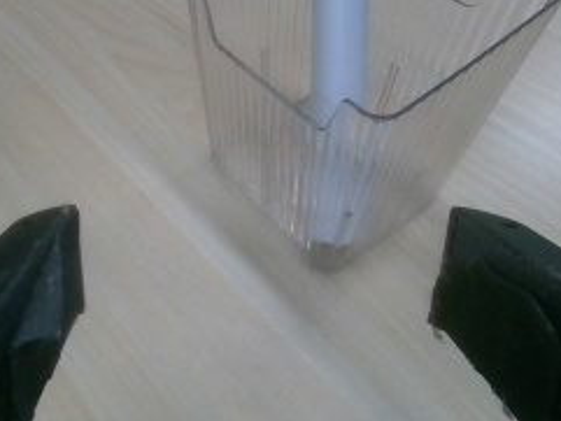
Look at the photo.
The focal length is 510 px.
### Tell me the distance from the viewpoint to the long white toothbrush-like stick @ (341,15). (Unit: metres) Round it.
Around 0.21 m.

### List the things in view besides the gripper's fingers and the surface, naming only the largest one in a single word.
Container

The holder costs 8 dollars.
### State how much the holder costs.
8 dollars

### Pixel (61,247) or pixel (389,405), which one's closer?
Pixel (61,247), by the look of it.

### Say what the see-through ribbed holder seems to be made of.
It seems to be made of clear plastic.

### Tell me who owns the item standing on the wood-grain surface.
I can't tell from the photo who owns it.

